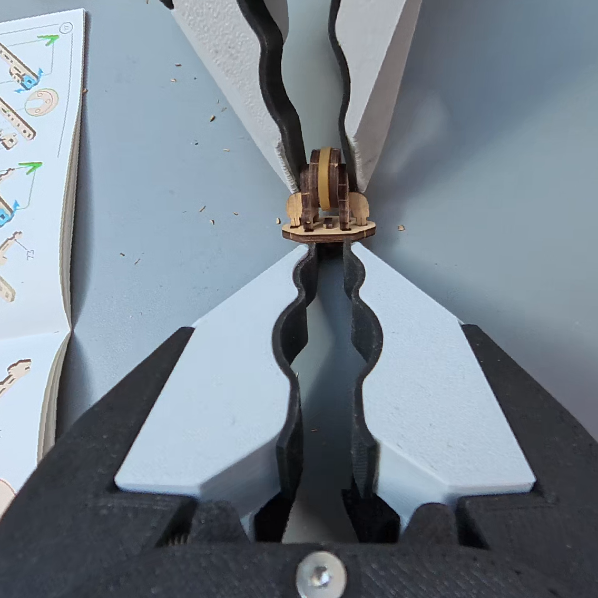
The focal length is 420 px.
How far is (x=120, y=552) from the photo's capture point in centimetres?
6.0

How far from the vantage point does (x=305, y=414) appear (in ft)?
0.47

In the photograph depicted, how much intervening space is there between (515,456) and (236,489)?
4.5 centimetres

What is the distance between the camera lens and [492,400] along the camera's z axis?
0.247 ft

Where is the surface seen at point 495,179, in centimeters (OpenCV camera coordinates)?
(7.5, -4.5, 15.2)

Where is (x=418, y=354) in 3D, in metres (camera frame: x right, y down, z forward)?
(0.025, 0.011, 0.086)

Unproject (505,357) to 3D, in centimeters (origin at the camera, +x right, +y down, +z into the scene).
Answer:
(4.3, 1.2, 8.4)

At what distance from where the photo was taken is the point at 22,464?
142 millimetres

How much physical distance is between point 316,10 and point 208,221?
0.11 metres

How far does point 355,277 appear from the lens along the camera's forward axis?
12.0cm

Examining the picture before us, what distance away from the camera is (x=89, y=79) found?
19.4 centimetres

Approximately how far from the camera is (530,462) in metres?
0.07

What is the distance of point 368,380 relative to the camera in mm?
81

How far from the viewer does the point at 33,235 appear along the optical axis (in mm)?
168
